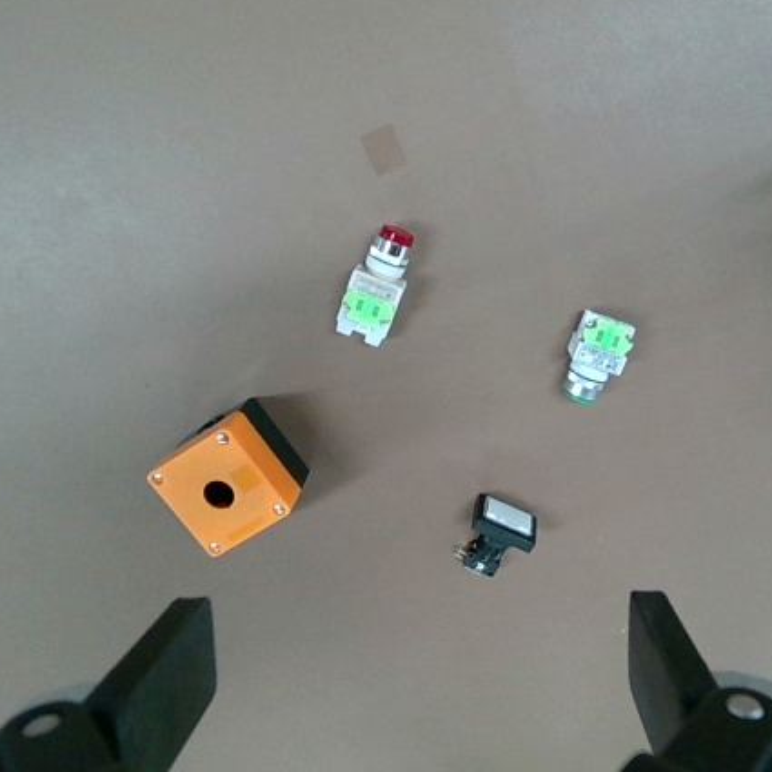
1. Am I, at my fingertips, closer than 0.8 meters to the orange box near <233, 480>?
yes
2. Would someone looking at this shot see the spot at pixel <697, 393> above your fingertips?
yes
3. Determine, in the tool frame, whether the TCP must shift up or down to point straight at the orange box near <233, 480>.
down
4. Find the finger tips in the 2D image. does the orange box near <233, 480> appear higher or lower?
higher
